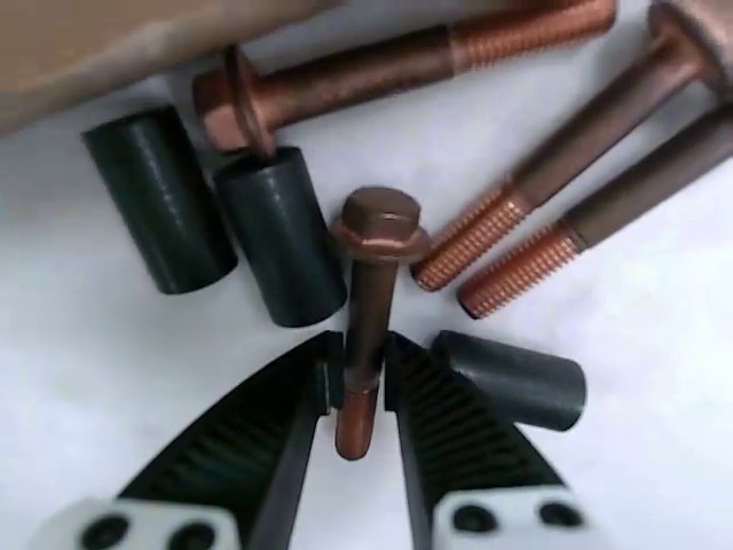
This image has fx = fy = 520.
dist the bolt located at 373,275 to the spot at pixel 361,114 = 3.6 cm
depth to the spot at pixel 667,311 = 13.0 cm
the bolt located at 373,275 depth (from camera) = 11.8 cm
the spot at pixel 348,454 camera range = 14.3 cm
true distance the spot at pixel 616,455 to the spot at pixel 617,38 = 11.2 cm
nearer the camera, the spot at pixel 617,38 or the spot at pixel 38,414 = the spot at pixel 617,38
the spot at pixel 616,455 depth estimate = 15.1 cm
